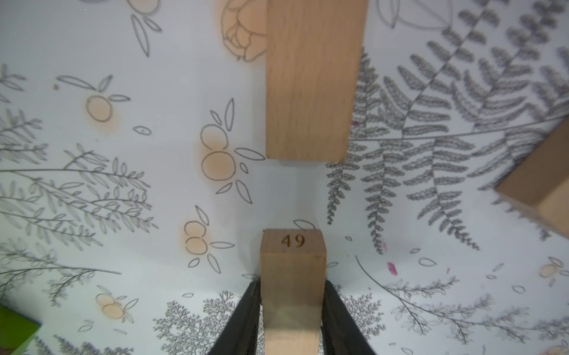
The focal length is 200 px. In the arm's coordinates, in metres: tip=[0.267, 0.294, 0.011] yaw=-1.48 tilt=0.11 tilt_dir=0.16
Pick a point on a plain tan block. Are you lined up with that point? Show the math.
Plain tan block: pixel (292, 261)
Spot straight below the gripper: (288, 292)
Error right in the image ≈ 0.002 m
Error up in the image ≈ 0.028 m
Image right, in the arm's axes = (cos(yaw), sin(yaw)) = (cos(-1.48), sin(-1.48)) = (0.091, -0.996)
Image up, in the arm's axes = (-sin(yaw), cos(yaw)) = (0.996, 0.091)
Move = error right · image right + error up · image up = 0.002 · (0.091, -0.996) + 0.028 · (0.996, 0.091) = (0.028, 0.001) m
Goal = tip + move = (0.267, 0.294) + (0.028, 0.001) = (0.295, 0.295) m
Length of the move = √(0.028² + 0.001²) = 0.028 m
Lined up (within 0.02 m)? 0.028 ≥ 0.02, so no
